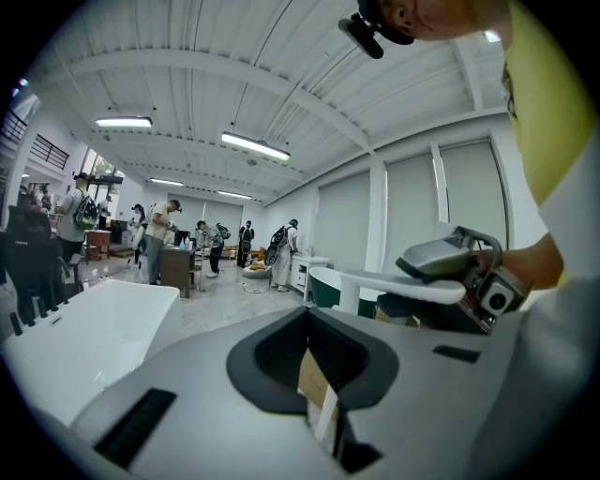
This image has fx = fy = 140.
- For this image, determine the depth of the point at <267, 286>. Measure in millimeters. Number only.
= 3093
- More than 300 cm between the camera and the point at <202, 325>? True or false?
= False
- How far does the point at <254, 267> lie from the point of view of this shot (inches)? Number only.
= 144.2
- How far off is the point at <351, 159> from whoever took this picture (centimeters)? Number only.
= 258.4
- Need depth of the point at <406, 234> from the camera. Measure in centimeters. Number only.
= 179.1
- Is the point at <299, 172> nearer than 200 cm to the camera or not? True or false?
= False
